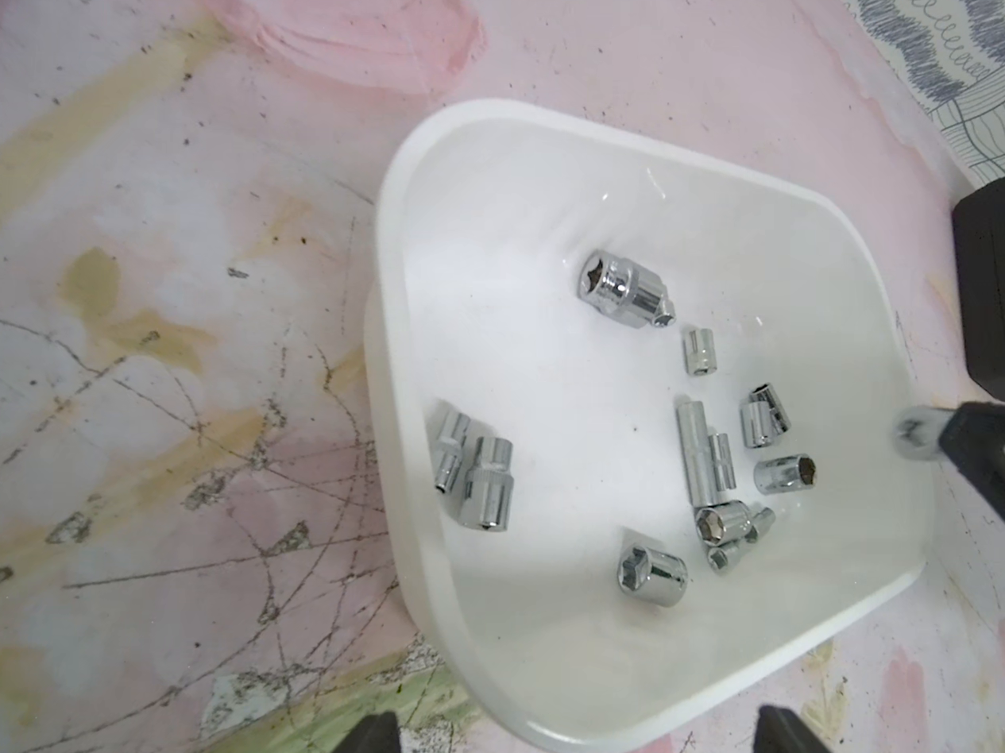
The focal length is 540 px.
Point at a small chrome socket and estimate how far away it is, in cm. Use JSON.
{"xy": [621, 287], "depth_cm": 22.6}
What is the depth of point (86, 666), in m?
0.13
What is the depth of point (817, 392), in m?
0.29
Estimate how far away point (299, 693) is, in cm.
15.3
